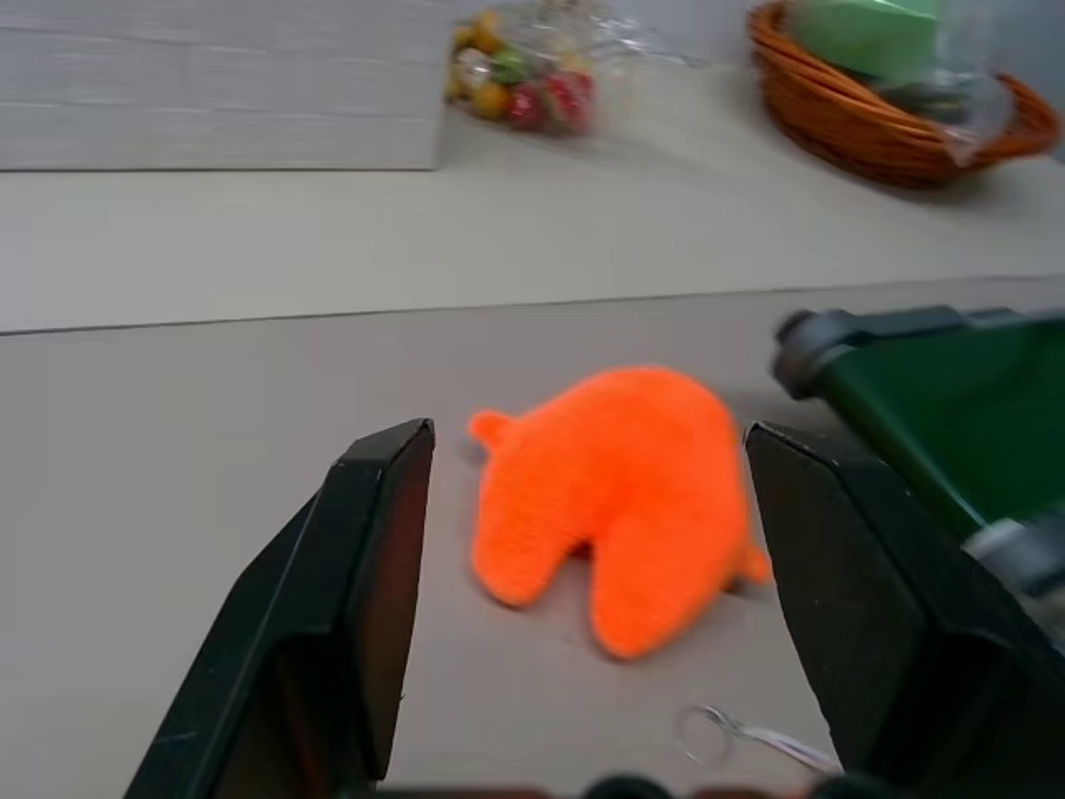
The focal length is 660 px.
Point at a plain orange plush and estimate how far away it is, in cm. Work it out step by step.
Pixel: (624, 500)
Edge pixels: (579, 382), (640, 656)
Size in the image = √((640 - 579)² + (656 - 382)²) = 281 px
Actual size ≈ 9.3 cm
Distance = focal length × actual size / size in the image = 660 × 9.3 / 281 = 21.8 cm
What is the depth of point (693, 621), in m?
0.217
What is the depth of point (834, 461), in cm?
7.8
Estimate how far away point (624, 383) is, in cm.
23.4
